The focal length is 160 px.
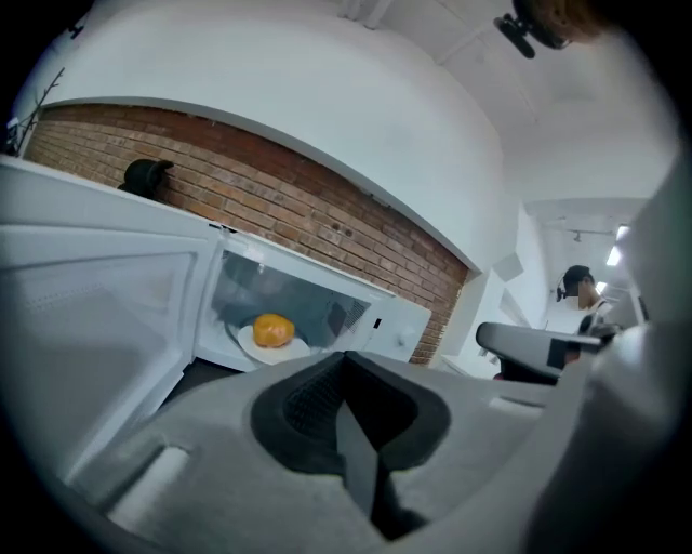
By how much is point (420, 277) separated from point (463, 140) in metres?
1.068

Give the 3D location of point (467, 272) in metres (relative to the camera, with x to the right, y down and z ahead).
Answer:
(1.001, -0.023, 1.175)

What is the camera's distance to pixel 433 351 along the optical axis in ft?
3.808

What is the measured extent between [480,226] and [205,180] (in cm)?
165.2

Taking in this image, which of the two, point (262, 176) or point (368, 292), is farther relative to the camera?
point (262, 176)

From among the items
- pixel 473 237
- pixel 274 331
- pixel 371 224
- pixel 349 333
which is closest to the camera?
pixel 274 331

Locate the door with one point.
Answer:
[98,326]

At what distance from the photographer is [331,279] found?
0.284 meters

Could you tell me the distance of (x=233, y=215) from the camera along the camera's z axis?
59.6cm

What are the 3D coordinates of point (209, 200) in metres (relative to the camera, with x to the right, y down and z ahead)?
(-0.596, -0.322, 0.546)

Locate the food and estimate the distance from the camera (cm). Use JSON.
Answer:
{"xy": [273, 330], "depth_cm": 28.6}

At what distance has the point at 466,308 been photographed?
1.085m

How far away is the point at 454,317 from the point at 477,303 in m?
0.210

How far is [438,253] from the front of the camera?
1.028 meters

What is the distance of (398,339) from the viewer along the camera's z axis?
1.057 ft

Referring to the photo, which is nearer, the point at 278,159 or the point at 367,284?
the point at 367,284

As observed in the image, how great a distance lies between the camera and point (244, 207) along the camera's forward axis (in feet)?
1.993

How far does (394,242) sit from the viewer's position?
0.888 metres

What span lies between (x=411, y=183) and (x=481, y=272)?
902 millimetres
